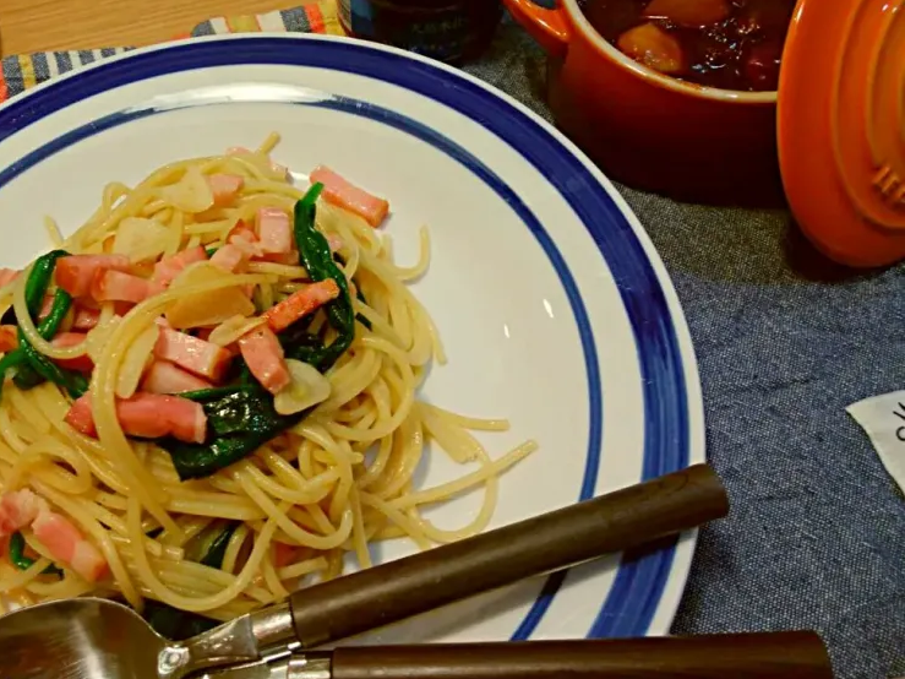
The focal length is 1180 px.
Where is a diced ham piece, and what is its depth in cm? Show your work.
Position in the image: (147, 417)
Opposite edges: (66, 414), (206, 421)
Apparent size = √((206 − 66)² + (421 − 414)²) = 140 px
Physical size ≈ 3.7 cm
Depth = focal length × physical size / apparent size = 1180 × 3.7 / 140 = 31.2 cm
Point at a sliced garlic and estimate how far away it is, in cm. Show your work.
Position in the image: (135, 363)
Opposite edges: (119, 396), (153, 325)
Apparent size = √((153 − 119)² + (396 − 325)²) = 79 px
Physical size ≈ 2.1 cm
Depth = focal length × physical size / apparent size = 1180 × 2.1 / 79 = 31.4 cm
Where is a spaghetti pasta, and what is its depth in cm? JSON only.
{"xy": [238, 348], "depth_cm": 31.8}
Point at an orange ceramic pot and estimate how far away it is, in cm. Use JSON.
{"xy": [641, 96], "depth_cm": 35.3}
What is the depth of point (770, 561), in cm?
31.5
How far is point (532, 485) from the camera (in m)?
0.310
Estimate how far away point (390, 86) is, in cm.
38.1
